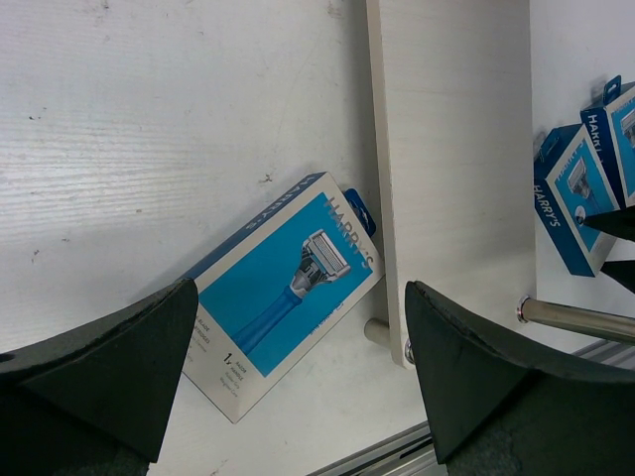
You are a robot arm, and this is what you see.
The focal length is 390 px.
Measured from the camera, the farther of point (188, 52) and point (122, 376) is point (188, 52).
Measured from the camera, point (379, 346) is 0.411 metres away.
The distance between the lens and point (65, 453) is 0.072 metres.
